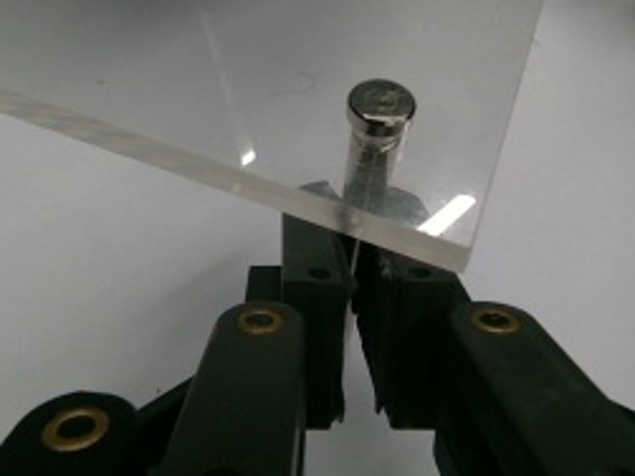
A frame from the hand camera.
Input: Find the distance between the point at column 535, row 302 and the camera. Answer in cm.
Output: Approx. 14.2 centimeters.
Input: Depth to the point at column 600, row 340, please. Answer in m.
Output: Approx. 0.140 meters.
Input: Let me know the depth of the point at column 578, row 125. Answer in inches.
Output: Approx. 7.2 inches.
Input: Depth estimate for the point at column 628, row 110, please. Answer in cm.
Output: Approx. 19.5 centimeters.
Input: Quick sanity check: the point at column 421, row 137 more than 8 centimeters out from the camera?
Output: Yes.
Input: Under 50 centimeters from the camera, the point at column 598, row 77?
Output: Yes.
